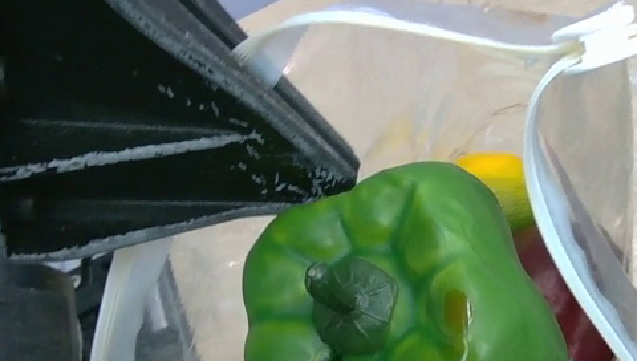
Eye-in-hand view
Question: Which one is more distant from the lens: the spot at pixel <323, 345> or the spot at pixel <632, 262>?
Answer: The spot at pixel <632, 262>

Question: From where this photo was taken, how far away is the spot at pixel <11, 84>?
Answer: Roughly 11.5 cm

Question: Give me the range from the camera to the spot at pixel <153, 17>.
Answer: Roughly 10.8 cm

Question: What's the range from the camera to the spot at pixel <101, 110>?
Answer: Roughly 12.3 cm

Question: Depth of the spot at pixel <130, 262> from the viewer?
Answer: Roughly 15.1 cm

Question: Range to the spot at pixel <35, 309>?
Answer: Roughly 27.6 cm

